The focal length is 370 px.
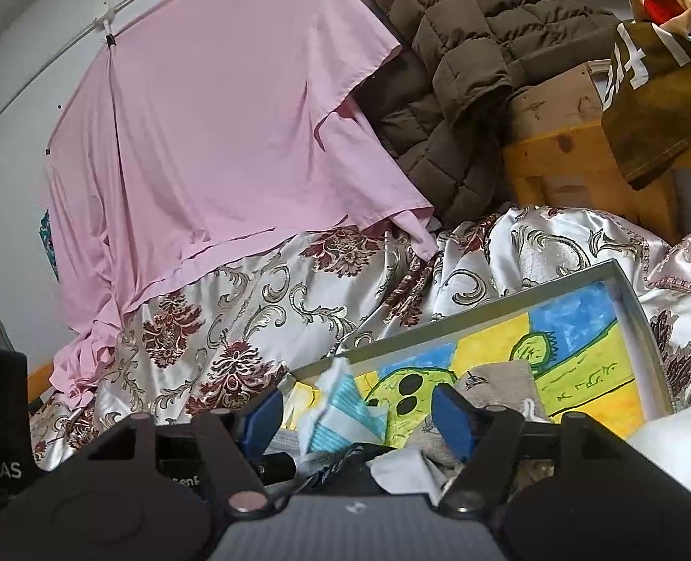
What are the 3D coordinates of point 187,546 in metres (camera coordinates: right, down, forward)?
(-0.024, 0.038, 0.040)

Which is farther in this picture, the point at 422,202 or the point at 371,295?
the point at 422,202

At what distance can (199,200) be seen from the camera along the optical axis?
91.6 cm

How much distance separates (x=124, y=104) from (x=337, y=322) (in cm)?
100.1

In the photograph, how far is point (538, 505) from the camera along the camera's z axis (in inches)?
1.84

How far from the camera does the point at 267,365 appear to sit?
478mm

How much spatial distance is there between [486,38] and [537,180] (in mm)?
218

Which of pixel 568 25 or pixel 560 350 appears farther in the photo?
pixel 568 25

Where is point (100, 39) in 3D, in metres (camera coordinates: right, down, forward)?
(-0.880, -0.885, 0.897)

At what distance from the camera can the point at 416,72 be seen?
0.573m

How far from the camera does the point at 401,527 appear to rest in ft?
0.155

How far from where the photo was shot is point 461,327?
296 millimetres

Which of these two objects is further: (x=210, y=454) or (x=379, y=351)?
(x=379, y=351)

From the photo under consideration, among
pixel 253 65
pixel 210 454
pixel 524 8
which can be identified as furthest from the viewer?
pixel 253 65

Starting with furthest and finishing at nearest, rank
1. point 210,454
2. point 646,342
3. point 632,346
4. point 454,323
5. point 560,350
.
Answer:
1. point 454,323
2. point 560,350
3. point 632,346
4. point 646,342
5. point 210,454

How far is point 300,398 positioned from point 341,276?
0.729ft

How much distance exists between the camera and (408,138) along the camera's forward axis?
651mm

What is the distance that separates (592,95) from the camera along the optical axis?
1.020 feet

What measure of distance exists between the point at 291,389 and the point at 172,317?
37.7 centimetres

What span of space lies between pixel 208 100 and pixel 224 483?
1.079 m

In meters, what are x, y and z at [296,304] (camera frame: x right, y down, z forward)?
(-0.073, 0.035, 0.545)

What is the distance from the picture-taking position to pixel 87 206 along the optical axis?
0.962 metres

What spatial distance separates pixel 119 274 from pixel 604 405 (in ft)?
3.610
